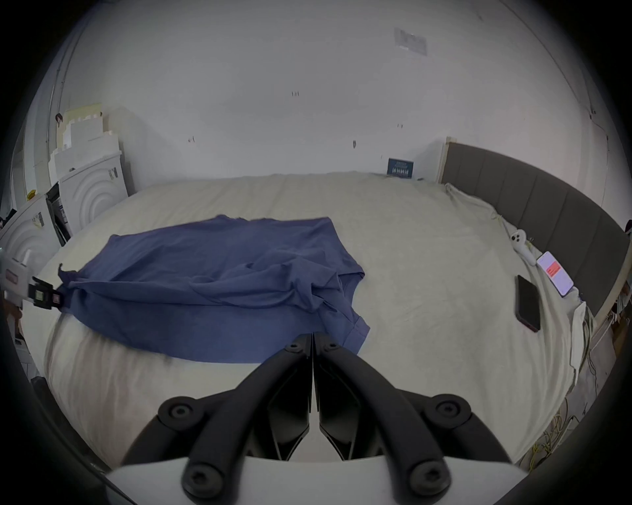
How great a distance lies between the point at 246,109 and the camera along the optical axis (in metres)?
0.783

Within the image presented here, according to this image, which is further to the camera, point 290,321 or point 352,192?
point 352,192

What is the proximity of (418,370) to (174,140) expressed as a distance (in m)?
1.457

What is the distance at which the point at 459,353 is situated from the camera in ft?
0.571

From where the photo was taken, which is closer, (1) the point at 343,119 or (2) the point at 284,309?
(2) the point at 284,309

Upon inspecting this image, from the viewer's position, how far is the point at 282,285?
24.0 centimetres

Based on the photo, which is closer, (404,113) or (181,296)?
(181,296)

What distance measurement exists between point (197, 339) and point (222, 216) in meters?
0.313

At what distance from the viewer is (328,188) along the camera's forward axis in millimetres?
673

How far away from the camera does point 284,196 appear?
1.910ft

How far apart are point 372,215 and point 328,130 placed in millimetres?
715

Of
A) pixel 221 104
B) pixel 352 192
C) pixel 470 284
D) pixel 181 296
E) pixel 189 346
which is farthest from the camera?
pixel 221 104

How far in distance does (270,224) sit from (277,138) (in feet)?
2.508

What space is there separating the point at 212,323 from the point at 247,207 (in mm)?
375

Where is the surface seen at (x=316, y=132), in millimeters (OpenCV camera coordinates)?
(3, -661, 892)

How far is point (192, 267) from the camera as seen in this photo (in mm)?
282

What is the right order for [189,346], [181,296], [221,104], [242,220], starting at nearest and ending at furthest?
[189,346], [181,296], [242,220], [221,104]

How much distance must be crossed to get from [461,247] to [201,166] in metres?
1.306

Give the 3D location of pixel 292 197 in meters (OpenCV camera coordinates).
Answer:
(-0.076, -0.178, 0.578)

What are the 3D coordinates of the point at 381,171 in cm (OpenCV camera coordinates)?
(39.6, -49.9, 102.6)

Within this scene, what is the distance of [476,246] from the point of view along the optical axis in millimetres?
372

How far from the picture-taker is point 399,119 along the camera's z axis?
842 millimetres

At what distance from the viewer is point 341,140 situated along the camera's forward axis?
921mm
